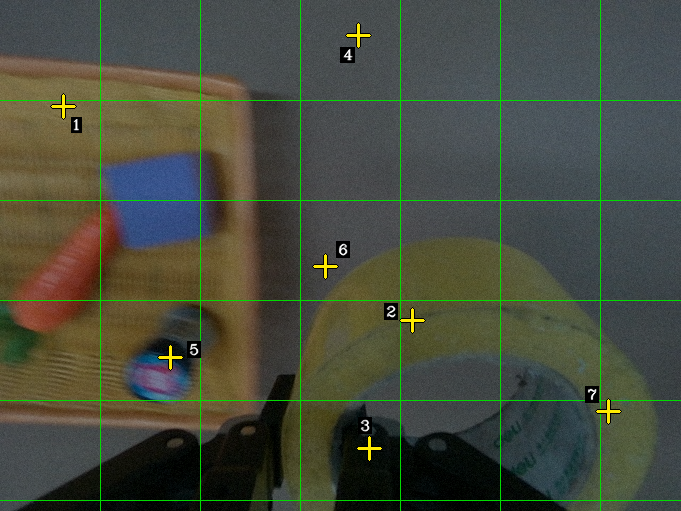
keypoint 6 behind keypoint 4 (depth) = 55 millimeters
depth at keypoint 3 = 108 millimeters
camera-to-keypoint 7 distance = 112 millimeters
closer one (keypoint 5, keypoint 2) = keypoint 2
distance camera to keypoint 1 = 310 millimeters
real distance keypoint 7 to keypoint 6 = 289 millimeters
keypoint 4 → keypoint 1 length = 234 millimeters
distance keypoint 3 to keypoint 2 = 36 millimeters
